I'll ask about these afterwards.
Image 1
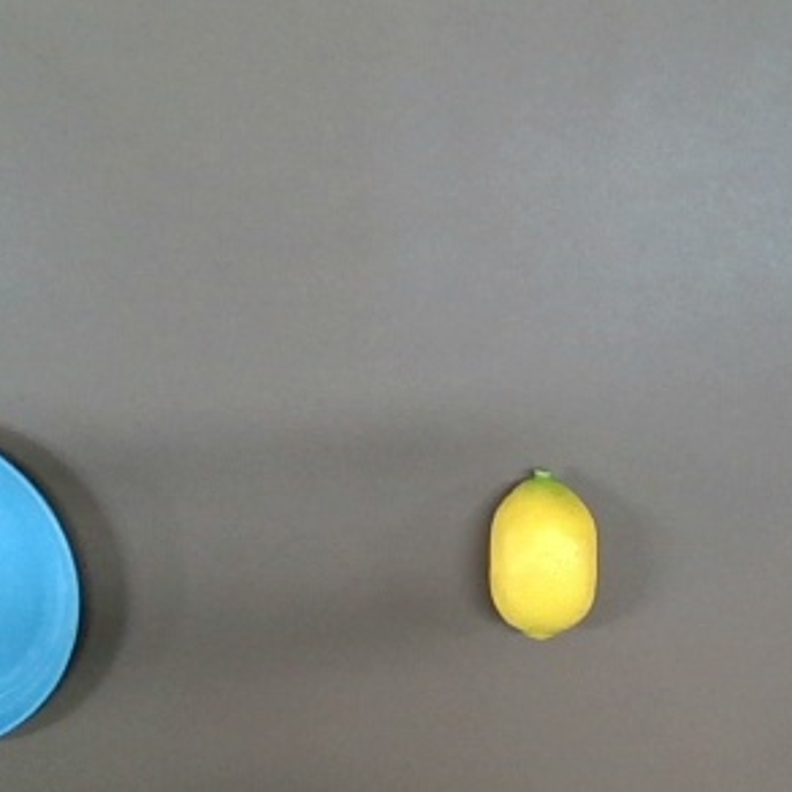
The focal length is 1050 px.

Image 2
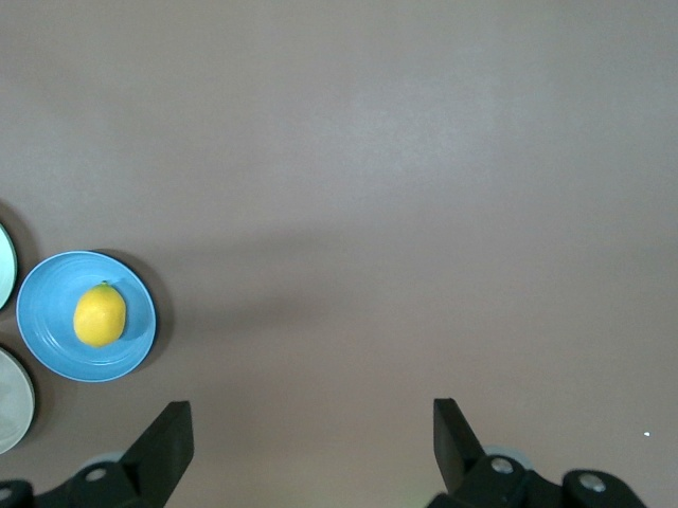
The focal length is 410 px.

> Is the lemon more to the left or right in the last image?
Left
